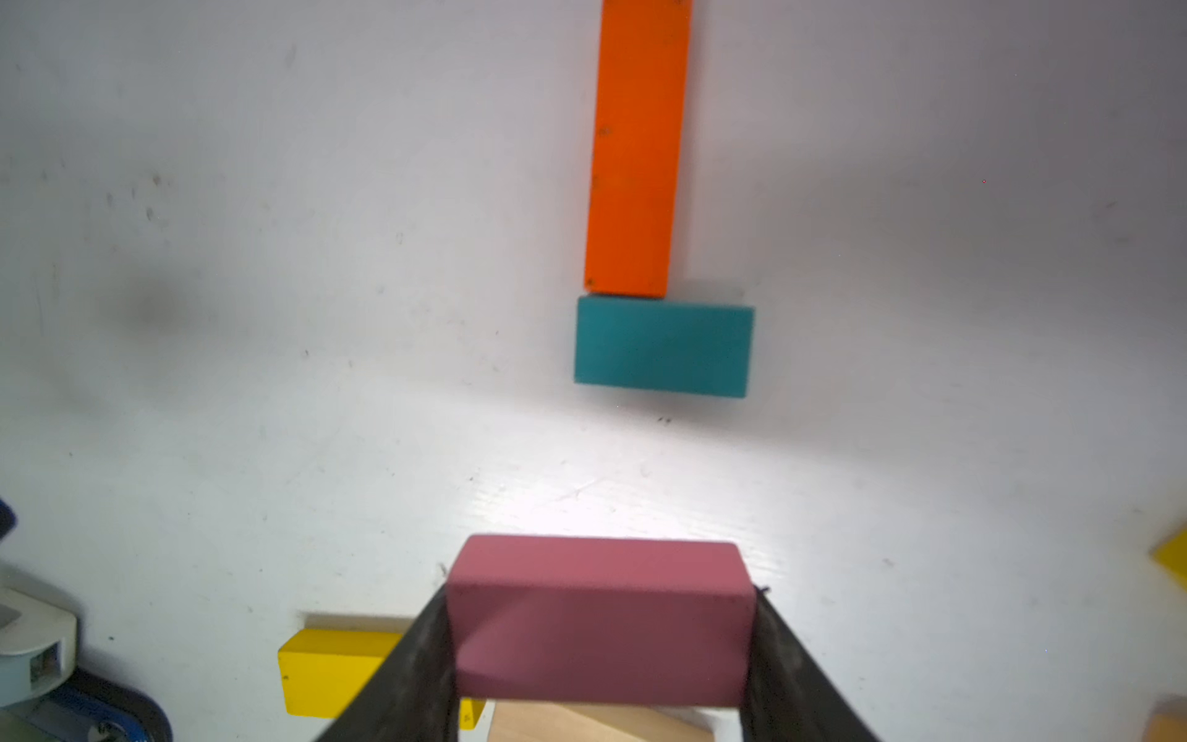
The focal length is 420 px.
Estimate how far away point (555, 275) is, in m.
0.15
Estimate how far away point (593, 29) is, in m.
0.14
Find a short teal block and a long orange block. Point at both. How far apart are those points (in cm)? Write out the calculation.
Short teal block: pixel (663, 347), depth: about 13.9 cm
Long orange block: pixel (635, 146), depth: about 13.4 cm
Difference across the image: about 6.1 cm
Depth difference = 13.9 - 13.4 = 0.5 cm
Distance = sqrt(difference across the image^2 + depth difference^2) = sqrt(6.1^2 + 0.5^2) = 6.1 cm
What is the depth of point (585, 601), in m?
0.08
